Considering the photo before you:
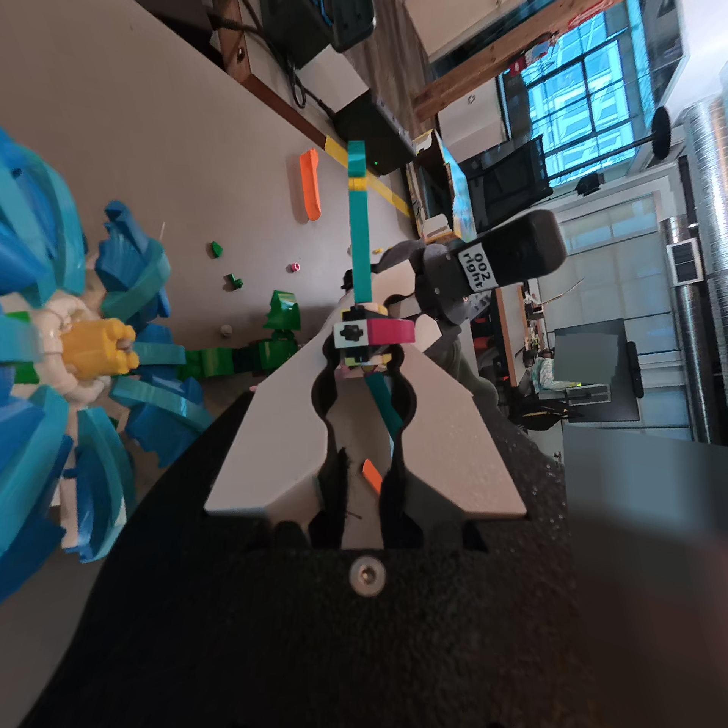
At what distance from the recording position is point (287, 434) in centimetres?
8.0

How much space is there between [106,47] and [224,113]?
75mm

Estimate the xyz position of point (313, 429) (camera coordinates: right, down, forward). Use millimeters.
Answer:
(-14, 18, 82)

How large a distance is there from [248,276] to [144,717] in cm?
23.3

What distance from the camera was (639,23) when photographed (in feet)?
12.563

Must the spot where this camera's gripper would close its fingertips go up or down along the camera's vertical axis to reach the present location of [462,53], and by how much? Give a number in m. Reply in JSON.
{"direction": "up", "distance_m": 4.250}

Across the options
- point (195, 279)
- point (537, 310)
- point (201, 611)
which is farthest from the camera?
point (537, 310)

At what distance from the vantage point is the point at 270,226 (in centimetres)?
25.9

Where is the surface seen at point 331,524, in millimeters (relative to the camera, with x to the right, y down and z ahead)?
(-28, 138, 263)

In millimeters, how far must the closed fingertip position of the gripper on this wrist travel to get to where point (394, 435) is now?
54

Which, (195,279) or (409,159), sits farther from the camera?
(409,159)

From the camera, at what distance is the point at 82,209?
152mm

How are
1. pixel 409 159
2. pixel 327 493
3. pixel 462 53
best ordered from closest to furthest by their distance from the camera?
pixel 327 493, pixel 409 159, pixel 462 53

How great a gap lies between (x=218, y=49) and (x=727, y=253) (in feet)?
19.345

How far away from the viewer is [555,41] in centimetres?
265.4

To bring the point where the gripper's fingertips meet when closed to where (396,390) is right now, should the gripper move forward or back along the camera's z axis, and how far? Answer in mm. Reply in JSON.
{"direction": "back", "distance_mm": 47}

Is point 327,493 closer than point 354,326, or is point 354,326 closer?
point 327,493

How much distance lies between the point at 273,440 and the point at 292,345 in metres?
0.112

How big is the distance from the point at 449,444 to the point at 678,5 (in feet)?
18.697

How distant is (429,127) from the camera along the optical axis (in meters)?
3.566

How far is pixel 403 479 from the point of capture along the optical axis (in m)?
0.071

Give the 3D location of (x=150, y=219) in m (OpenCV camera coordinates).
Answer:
(-0.125, -0.084, 0.178)

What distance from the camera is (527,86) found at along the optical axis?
14.776 feet

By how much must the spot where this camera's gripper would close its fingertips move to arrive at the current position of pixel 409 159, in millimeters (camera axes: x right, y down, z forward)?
(66, -282, 291)

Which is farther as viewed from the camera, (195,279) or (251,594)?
(195,279)

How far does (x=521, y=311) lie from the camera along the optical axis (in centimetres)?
273.5

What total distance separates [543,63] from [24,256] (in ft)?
22.558
